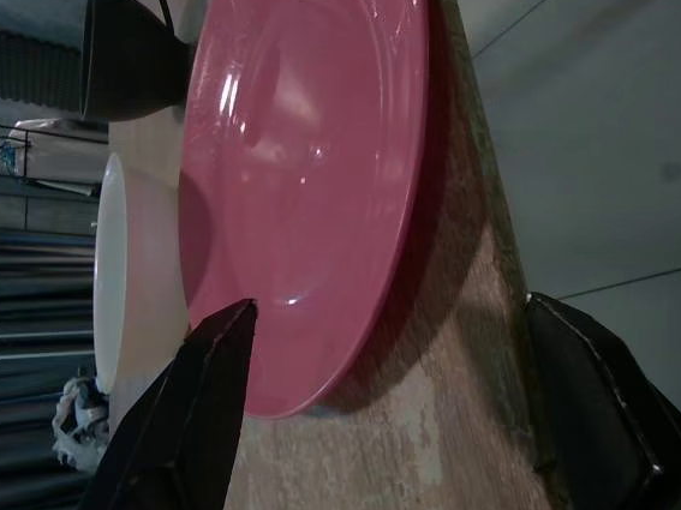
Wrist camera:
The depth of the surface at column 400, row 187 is 12 centimeters.
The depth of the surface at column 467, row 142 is 12 centimeters.
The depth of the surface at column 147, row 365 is 31 centimeters.
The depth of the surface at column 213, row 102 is 28 centimeters.
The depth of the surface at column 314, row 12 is 20 centimeters.
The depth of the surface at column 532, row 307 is 10 centimeters.
